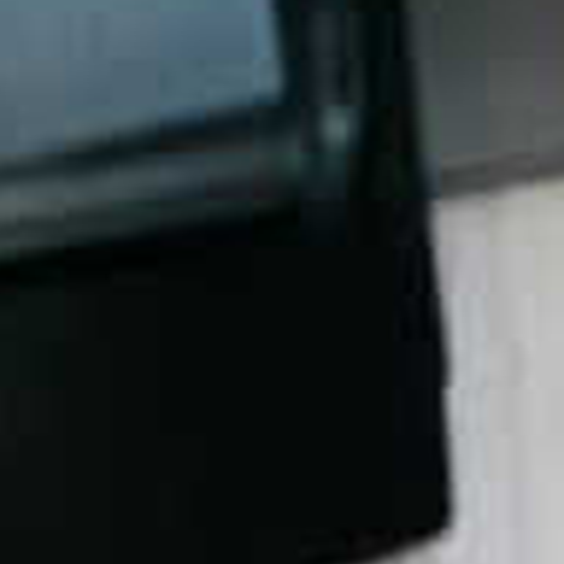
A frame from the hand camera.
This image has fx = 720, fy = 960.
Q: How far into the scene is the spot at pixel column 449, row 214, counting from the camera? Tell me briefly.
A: I'd say 18.7 centimeters.
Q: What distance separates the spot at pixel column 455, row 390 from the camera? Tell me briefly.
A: 18.3 centimeters or so.
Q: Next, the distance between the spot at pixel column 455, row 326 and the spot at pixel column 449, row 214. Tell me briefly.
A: Straight line: 2.1 centimeters.
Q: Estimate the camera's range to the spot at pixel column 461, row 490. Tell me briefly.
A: About 18.0 centimeters from the camera.
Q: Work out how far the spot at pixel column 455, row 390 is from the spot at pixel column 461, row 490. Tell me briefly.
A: Straight line: 1.8 centimeters.
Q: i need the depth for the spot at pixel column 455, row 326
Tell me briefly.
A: 18.5 centimeters, roughly.
